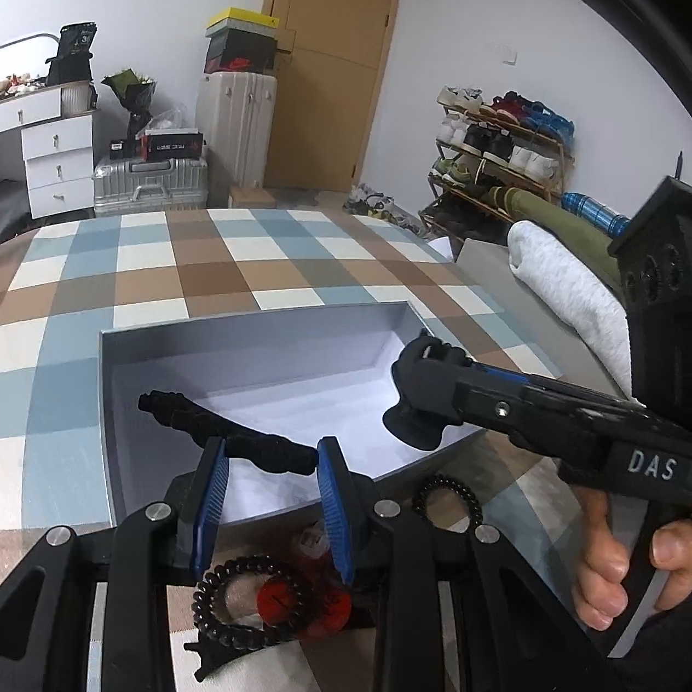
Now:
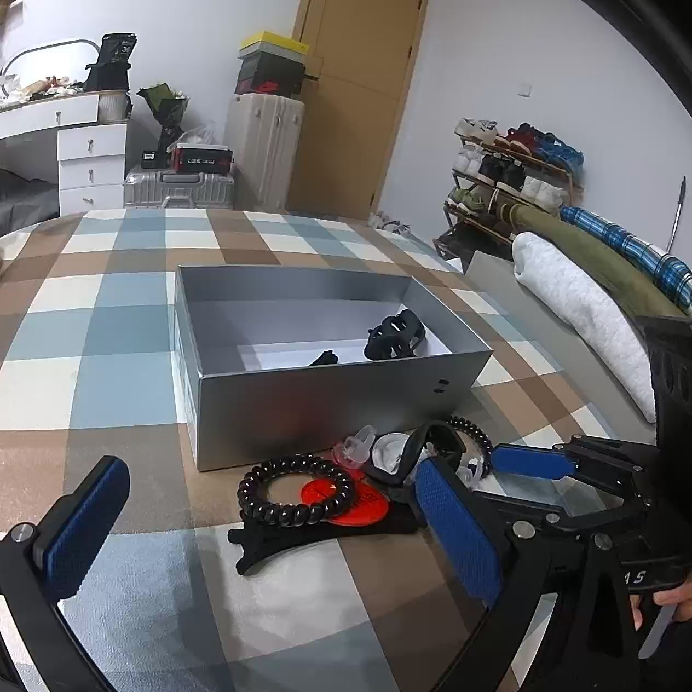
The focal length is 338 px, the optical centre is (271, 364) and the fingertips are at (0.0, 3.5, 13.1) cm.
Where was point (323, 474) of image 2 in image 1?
[280, 578]
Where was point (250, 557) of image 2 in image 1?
[205, 668]
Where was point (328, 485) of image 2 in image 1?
[285, 590]
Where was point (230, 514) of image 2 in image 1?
[186, 621]
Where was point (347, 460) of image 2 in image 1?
[305, 557]
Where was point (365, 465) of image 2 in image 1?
[325, 557]
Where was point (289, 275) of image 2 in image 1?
[250, 323]
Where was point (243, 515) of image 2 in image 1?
[198, 630]
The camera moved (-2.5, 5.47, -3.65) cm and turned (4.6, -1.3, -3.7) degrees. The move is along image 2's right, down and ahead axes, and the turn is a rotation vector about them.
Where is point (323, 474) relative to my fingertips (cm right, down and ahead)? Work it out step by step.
In image 1: (280, 578)
Lens distortion: too large to triangulate
Depth ≈ 16.3 cm
Right of the camera ≈ 2.6 cm
Down from the camera ≈ 5.5 cm
Offset = (right, down, depth) - fingertips = (2.6, 5.5, 16.3) - (0.0, 3.5, 13.1) = (2.6, 2.0, 3.2) cm
Would closing now pinch that exact spot? no
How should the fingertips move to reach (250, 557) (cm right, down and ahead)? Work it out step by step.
In image 1: (205, 668)
Lens distortion: too large to triangulate
Depth ≈ 12.4 cm
Right of the camera ≈ -0.9 cm
Down from the camera ≈ 8.0 cm
Offset = (right, down, depth) - fingertips = (-0.9, 8.0, 12.4) - (0.0, 3.5, 13.1) = (-0.9, 4.5, -0.7) cm
Would closing now pinch that exact spot? no
